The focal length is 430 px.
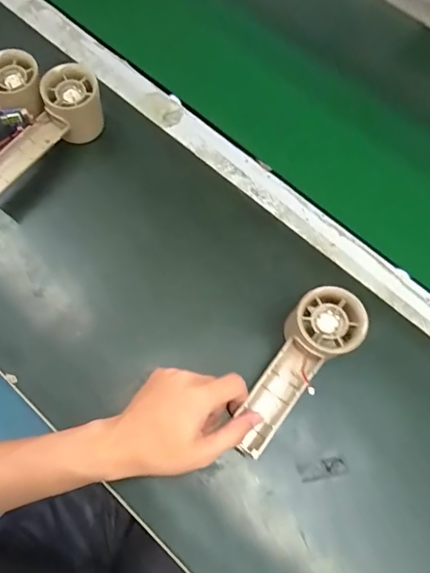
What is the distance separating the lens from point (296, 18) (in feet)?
3.780

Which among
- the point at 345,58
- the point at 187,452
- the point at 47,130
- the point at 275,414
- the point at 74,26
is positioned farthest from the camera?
the point at 345,58

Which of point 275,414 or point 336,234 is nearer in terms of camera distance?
point 275,414

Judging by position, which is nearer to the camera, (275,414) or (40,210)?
(275,414)

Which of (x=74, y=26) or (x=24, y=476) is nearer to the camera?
(x=24, y=476)

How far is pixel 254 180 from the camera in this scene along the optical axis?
47.6 centimetres

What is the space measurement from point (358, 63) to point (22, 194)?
3.477 feet

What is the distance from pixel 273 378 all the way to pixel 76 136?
32.6cm

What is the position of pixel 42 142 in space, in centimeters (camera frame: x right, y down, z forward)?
(-18.4, -15.2, 44.3)

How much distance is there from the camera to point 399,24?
1.125 m

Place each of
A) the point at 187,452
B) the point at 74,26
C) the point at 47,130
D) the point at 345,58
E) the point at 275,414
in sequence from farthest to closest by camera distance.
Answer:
the point at 345,58 > the point at 74,26 > the point at 47,130 > the point at 275,414 > the point at 187,452

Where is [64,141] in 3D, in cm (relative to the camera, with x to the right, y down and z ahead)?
(-16.6, -15.8, 46.2)

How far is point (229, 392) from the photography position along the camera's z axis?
340 millimetres

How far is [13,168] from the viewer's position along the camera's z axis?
0.435 metres

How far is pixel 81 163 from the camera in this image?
0.472m

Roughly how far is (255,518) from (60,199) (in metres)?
0.373

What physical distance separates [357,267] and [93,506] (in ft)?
1.405

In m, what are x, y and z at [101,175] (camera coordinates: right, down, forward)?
(-0.127, -0.122, 0.470)

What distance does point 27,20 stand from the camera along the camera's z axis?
53.4cm

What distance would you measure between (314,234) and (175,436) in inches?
10.16

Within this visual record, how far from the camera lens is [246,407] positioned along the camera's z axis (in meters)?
0.362

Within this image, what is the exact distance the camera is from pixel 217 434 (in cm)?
33.6

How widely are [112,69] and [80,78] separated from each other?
0.090m
